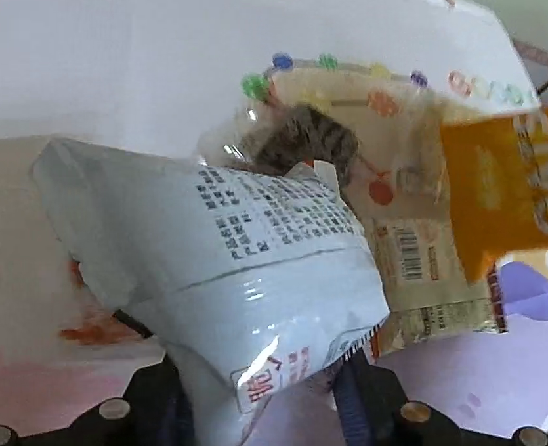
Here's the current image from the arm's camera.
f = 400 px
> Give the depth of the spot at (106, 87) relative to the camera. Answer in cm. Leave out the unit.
18.8
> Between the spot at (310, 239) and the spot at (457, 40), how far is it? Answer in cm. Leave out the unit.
26.6
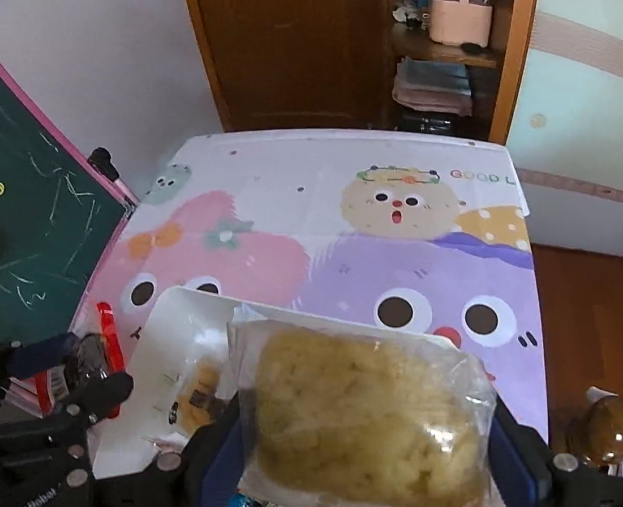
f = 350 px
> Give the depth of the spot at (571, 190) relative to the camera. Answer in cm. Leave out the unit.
92.2
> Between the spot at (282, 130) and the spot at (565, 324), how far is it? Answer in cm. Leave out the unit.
110.0
